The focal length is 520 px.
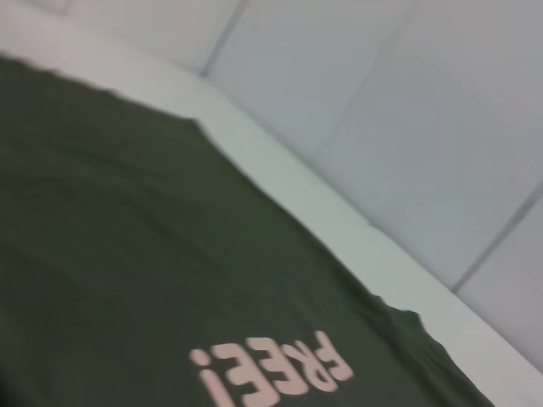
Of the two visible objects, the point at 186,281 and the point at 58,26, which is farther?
the point at 58,26

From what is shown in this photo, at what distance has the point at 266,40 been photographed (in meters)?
1.142

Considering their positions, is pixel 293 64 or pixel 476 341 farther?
pixel 293 64

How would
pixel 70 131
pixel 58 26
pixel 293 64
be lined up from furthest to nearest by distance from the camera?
pixel 293 64
pixel 58 26
pixel 70 131

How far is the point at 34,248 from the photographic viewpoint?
341mm

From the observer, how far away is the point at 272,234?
61.6cm

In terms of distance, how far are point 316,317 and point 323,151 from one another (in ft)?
1.972

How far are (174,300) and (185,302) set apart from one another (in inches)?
0.42

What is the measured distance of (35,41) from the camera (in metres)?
0.743

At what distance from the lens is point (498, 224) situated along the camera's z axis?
2.786ft

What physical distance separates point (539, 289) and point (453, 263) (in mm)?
134

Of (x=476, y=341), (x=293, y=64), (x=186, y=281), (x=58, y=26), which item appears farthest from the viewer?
(x=293, y=64)

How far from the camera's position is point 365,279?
2.229 feet

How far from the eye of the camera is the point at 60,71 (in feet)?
2.261

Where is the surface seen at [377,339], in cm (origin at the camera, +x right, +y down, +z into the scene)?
(11.5, 13.6, 53.1)

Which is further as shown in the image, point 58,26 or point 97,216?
point 58,26

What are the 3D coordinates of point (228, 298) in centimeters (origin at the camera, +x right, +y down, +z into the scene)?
(-3.1, 7.6, 43.1)

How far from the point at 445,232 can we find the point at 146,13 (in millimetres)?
720

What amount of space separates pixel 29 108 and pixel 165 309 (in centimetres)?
29.1

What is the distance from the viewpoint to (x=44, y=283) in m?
0.317

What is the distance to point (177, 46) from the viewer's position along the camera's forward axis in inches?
44.81

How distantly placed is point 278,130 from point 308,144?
0.083 m

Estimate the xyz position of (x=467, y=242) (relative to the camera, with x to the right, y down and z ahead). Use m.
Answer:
(0.339, 0.061, 0.877)
